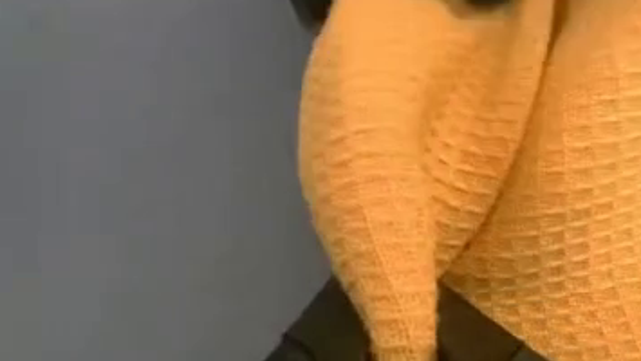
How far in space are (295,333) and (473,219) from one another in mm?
45

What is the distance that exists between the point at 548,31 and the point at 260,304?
8.0cm

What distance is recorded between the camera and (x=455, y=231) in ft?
0.343

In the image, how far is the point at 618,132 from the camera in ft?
0.348

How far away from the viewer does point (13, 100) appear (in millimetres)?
150

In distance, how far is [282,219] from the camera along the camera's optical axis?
0.413 feet

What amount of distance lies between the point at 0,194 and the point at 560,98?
5.06 inches

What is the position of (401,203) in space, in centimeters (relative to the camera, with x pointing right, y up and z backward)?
(1.2, -0.3, -8.9)

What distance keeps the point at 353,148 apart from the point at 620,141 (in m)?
0.053

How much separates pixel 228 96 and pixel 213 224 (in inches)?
1.21

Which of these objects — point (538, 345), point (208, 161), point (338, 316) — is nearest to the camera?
point (338, 316)

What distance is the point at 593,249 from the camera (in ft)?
0.339

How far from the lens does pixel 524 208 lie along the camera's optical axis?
0.352 ft

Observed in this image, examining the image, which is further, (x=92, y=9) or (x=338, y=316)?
(x=92, y=9)

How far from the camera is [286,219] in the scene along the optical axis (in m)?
0.126

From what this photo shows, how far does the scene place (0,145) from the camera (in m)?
0.147

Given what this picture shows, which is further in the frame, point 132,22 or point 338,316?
point 132,22

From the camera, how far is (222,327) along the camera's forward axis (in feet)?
0.399

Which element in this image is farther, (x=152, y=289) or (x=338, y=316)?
(x=152, y=289)

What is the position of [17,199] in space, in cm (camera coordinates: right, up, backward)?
(-7.3, -0.5, -14.1)

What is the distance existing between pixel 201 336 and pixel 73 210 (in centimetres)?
4.4

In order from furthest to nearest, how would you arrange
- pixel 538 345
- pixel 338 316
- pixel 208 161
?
pixel 208 161 > pixel 538 345 > pixel 338 316

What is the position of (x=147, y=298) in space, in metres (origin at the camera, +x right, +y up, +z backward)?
(-0.037, -0.026, -0.127)
